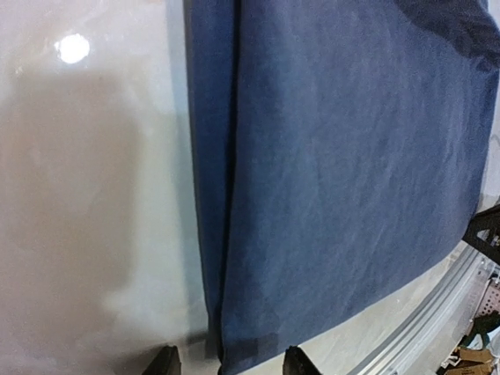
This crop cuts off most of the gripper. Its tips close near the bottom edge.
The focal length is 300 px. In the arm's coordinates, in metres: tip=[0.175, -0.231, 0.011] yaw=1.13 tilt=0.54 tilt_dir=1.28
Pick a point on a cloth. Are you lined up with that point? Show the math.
Cloth: pixel (342, 113)
Where the gripper would land: (222, 351)
Offset right in the picture ≈ 0.048 m
Offset up in the picture ≈ 0.079 m
Picture right, in the arm's axes = (cos(yaw), sin(yaw)) = (cos(1.13), sin(1.13)) = (0.427, 0.904)
Picture up, in the arm's axes = (-sin(yaw), cos(yaw)) = (-0.904, 0.427)
Move = offset right * picture right + offset up * picture up = 0.048 * (0.427, 0.904) + 0.079 * (-0.904, 0.427) = (-0.051, 0.077) m
Goal = tip + move = (0.175, -0.231) + (-0.051, 0.077) = (0.124, -0.154) m
Distance to move = sqrt((-0.051)^2 + 0.077^2) = 0.092 m
Lined up (within 0.02 m)? 0.092 >= 0.02, so no
